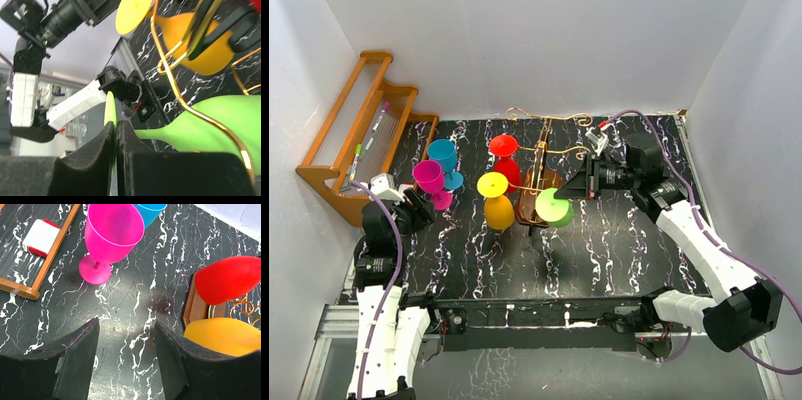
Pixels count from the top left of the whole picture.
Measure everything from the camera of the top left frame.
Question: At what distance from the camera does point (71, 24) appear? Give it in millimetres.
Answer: 397 millimetres

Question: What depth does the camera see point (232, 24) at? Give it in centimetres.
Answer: 15.2 centimetres

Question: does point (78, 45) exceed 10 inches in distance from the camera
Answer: Yes

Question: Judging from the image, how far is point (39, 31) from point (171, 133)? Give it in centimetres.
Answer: 36.0 centimetres

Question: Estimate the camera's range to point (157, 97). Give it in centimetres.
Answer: 56.6 centimetres

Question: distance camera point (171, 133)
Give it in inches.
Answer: 6.9 inches

